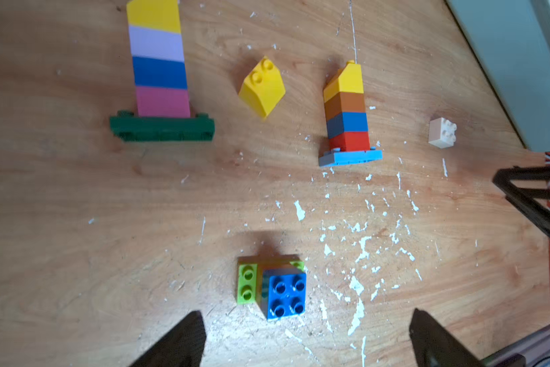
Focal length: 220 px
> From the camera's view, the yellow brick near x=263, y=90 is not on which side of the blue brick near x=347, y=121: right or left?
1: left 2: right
2
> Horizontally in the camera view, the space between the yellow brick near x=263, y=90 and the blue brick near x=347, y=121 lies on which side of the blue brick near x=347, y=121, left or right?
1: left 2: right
1
